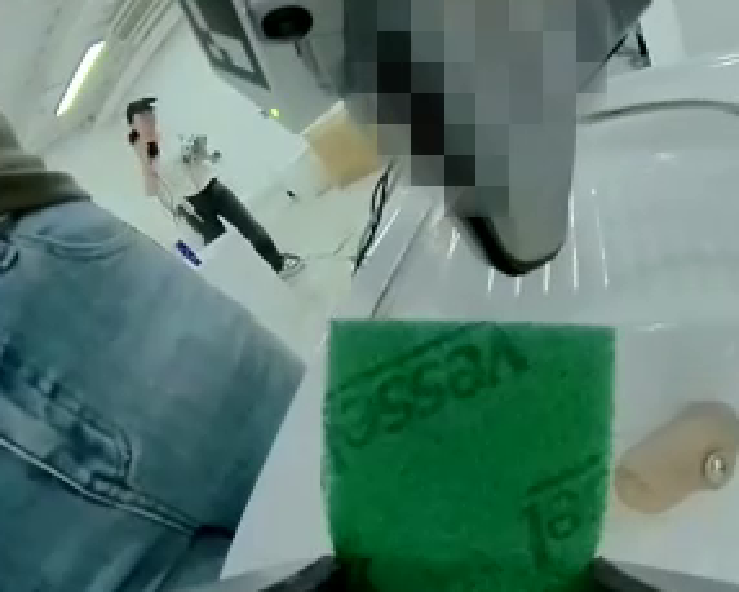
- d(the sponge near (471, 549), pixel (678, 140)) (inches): 12.6
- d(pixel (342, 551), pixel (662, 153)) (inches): 12.8
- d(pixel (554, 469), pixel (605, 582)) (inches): 1.3
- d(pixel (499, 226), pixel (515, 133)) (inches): 1.2
